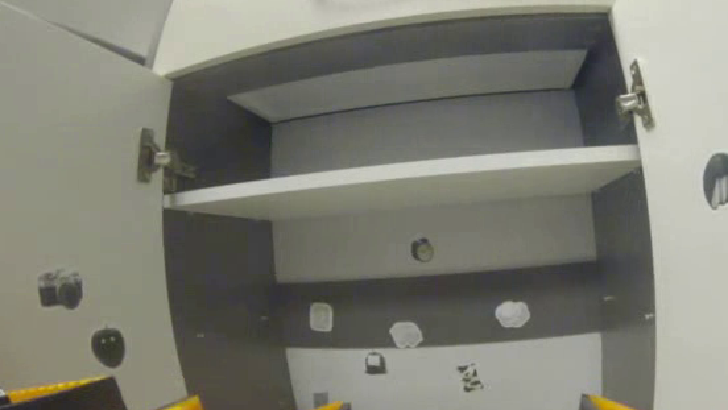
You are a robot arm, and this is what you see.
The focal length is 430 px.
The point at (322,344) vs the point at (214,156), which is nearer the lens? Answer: The point at (214,156)
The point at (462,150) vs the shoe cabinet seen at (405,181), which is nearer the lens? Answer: The shoe cabinet seen at (405,181)
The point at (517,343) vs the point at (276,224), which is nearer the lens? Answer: The point at (517,343)
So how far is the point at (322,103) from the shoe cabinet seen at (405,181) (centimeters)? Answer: Roughly 26.7 centimeters
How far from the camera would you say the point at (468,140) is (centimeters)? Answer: Roughly 54.0 centimeters
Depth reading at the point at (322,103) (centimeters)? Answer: Roughly 55.2 centimeters
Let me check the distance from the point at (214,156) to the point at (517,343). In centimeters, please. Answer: Roughly 47.4 centimeters
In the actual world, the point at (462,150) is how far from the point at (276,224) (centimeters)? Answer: Roughly 28.5 centimeters
